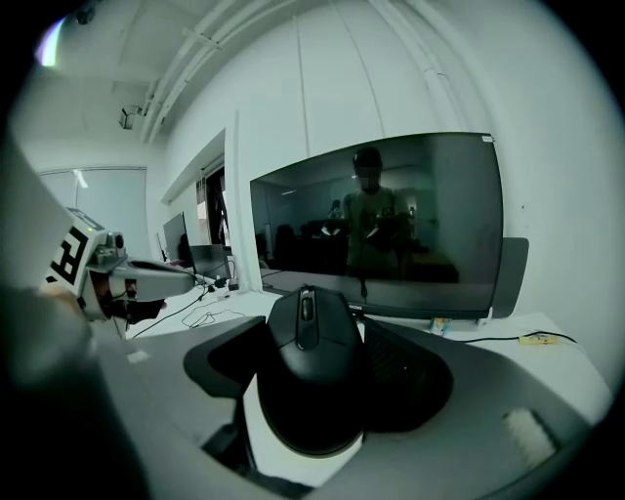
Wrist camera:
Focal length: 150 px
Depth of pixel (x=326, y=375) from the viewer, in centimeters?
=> 6.9 cm.
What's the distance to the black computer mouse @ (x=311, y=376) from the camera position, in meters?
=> 0.068 m.
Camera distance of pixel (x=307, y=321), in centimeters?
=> 9.6 cm.
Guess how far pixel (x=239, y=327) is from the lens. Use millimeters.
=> 77 mm.
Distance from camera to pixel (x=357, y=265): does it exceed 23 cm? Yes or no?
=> Yes.
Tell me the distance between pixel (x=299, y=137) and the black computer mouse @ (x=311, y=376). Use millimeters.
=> 720 mm.
